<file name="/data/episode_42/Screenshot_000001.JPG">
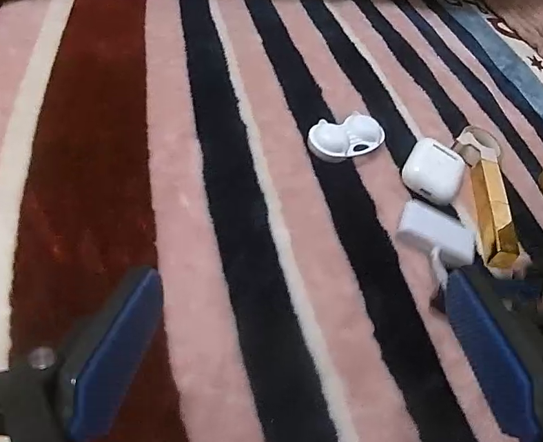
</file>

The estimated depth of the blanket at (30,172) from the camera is 21.5 cm.
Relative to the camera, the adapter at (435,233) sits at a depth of 24.8 cm.
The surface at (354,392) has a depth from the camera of 18.9 cm.
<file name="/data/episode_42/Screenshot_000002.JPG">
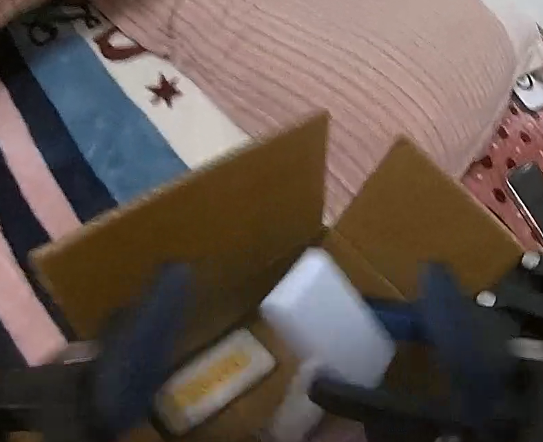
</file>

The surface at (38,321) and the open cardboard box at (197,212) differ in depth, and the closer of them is the open cardboard box at (197,212).
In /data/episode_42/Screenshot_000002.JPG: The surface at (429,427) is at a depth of 10.2 cm.
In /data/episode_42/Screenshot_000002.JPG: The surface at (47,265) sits 11.9 cm from the camera.
